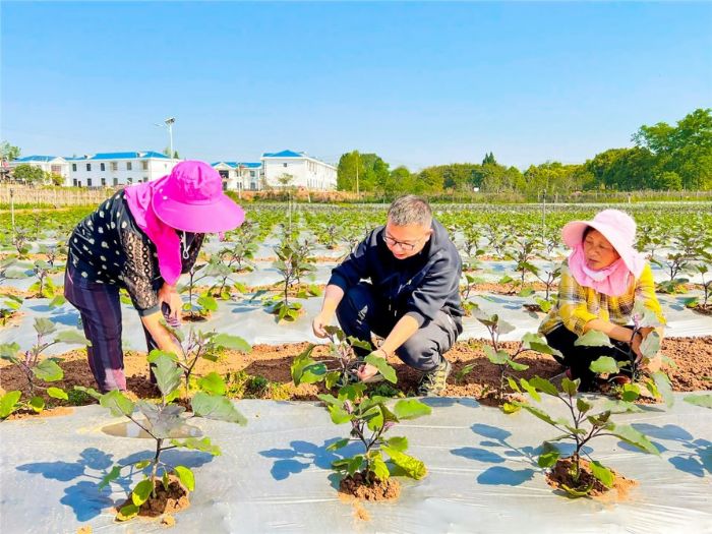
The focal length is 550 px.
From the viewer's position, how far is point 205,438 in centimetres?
143

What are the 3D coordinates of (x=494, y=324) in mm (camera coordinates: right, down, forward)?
(587, 245, 2342)

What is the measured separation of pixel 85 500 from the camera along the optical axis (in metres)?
1.54

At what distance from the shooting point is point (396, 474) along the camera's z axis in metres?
1.70

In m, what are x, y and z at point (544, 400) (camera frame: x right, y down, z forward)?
(0.78, 0.55, 2.29)

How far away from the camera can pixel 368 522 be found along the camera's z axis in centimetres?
149

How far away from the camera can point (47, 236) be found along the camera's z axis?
9680 millimetres

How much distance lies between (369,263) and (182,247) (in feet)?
2.91

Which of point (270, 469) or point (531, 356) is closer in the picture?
point (270, 469)

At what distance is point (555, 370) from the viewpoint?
2.97 meters

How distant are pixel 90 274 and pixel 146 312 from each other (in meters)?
0.41

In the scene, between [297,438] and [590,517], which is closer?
[590,517]

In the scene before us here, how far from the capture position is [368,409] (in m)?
1.66

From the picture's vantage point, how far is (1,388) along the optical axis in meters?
2.64

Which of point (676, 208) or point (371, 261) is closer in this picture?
point (371, 261)

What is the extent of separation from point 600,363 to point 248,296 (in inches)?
130

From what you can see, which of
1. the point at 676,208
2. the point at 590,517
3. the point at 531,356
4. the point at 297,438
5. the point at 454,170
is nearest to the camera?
the point at 590,517

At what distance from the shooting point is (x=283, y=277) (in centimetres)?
566

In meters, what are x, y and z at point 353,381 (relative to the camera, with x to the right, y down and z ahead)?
(-0.01, 0.51, 2.44)

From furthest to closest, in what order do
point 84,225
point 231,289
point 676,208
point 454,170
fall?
point 454,170 → point 676,208 → point 231,289 → point 84,225

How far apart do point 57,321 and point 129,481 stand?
2.63 m

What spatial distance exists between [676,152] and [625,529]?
57.1m

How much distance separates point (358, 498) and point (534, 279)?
15.9 feet
